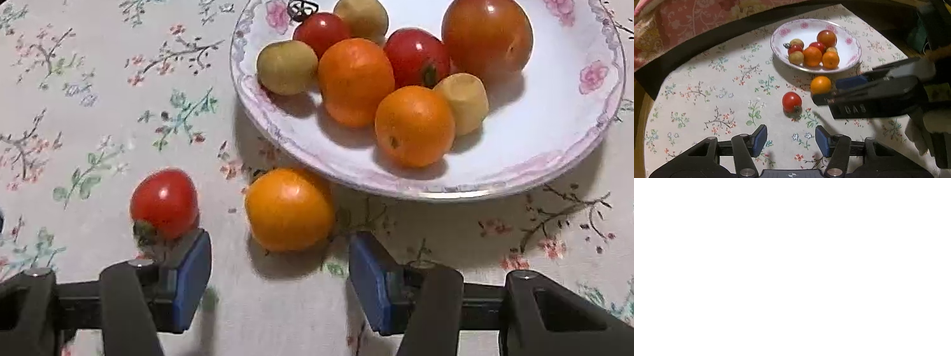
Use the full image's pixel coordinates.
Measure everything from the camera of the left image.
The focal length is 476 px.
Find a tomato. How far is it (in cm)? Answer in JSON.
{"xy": [165, 202], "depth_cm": 18.3}
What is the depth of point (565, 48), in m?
0.199
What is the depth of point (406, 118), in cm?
16.9
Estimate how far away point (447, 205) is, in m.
0.181
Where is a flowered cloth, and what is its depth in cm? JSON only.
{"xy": [71, 84], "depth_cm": 27.6}
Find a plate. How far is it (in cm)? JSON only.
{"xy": [587, 135], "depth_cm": 14.9}
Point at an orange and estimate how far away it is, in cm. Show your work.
Pixel: (289, 210)
Endpoints: (248, 221), (332, 198)
Span in the image = √((332 − 248)² + (221 − 198)²) = 87 px
Actual span ≈ 3.1 cm
Depth = focal length × actual span ÷ span in the image = 476 × 3.1 ÷ 87 = 17.0 cm
